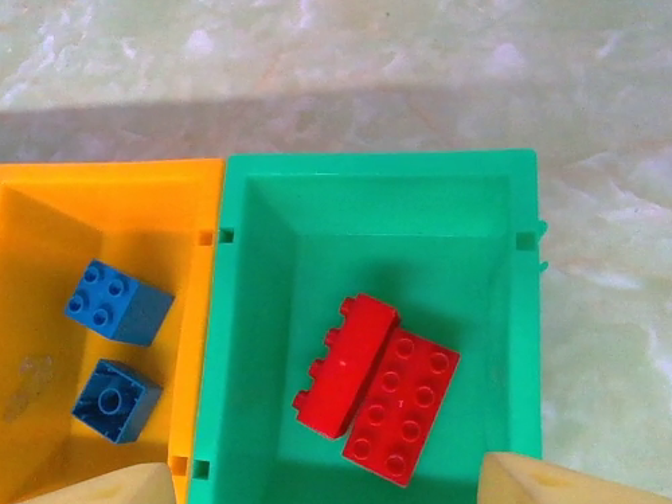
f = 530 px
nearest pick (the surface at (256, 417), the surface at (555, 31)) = the surface at (256, 417)
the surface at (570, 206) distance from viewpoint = 26.2 centimetres
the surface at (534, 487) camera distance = 7.5 centimetres
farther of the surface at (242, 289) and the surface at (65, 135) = the surface at (65, 135)
